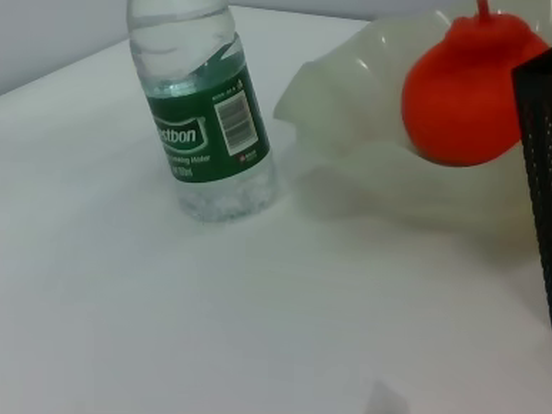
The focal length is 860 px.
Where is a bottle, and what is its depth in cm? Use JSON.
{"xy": [197, 89], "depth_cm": 46.0}
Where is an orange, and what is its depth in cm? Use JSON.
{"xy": [469, 97], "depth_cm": 44.8}
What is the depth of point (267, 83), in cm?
69.0
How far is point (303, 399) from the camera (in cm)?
34.4
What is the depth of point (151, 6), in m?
0.454
